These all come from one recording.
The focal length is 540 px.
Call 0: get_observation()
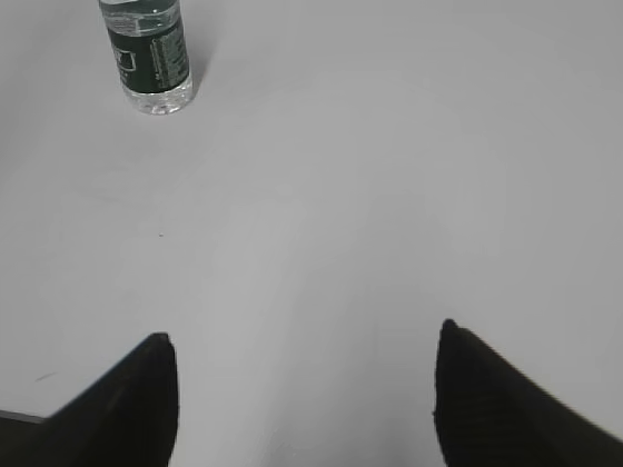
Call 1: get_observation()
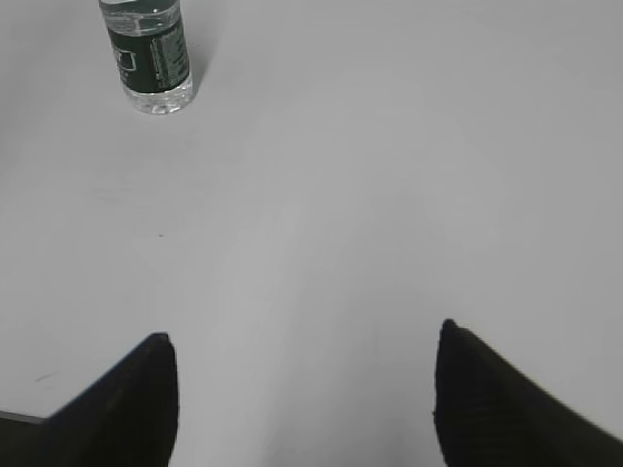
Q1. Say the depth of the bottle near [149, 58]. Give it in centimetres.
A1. about 41.3 cm

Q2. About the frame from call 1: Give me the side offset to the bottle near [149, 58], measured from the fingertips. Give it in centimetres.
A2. 11.2 cm left

